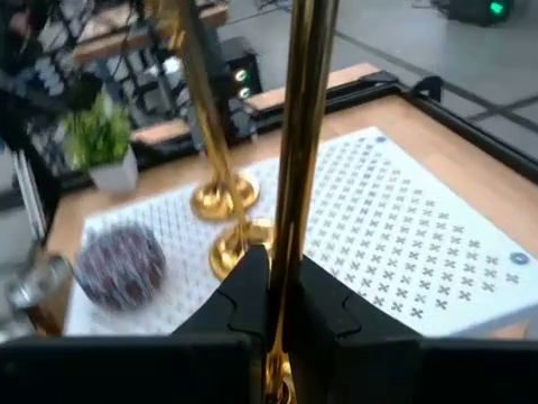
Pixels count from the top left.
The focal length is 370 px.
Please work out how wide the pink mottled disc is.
2.3 in
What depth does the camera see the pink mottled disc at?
9.9 in
